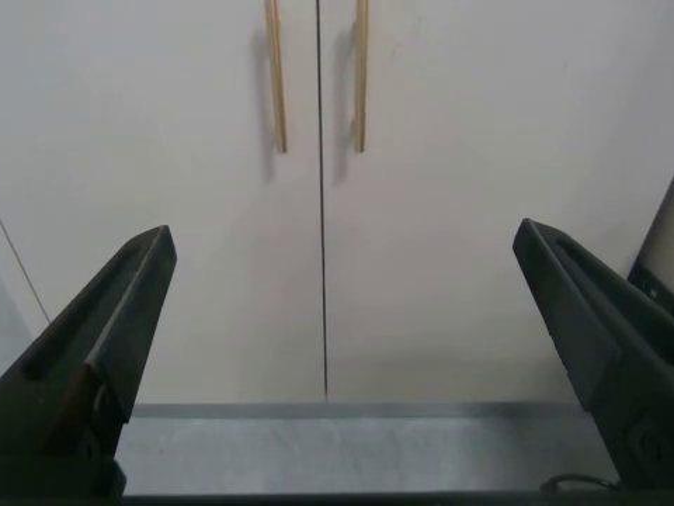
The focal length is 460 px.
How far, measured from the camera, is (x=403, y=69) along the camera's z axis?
0.428 meters

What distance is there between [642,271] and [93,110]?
653 mm

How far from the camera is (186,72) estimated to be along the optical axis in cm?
42.2

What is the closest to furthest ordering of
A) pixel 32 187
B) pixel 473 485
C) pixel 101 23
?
pixel 101 23
pixel 32 187
pixel 473 485

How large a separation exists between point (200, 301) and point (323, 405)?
1.040 ft

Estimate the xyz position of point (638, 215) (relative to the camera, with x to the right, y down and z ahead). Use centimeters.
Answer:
(33.7, -4.2, 52.9)

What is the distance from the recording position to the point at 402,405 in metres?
0.789

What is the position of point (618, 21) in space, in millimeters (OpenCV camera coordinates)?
(245, -201, 411)

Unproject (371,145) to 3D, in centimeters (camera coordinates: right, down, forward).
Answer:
(3.5, -10.9, 47.0)

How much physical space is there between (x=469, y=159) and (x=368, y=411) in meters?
0.488

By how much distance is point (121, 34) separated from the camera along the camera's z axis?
40.1 centimetres

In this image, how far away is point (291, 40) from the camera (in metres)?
0.409

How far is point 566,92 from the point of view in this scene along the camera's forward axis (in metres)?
0.445

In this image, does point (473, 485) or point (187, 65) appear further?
point (473, 485)

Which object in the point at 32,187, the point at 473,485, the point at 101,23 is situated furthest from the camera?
the point at 473,485

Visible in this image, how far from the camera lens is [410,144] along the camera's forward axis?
1.544ft

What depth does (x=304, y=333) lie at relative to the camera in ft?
2.055

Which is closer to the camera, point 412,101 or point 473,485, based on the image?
point 412,101

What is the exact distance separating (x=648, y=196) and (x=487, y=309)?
0.218 meters

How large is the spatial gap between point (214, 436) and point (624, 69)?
75.7 cm

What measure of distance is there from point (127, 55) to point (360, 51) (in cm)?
21.3

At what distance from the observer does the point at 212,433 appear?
0.774m

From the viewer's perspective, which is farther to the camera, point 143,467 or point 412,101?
point 143,467
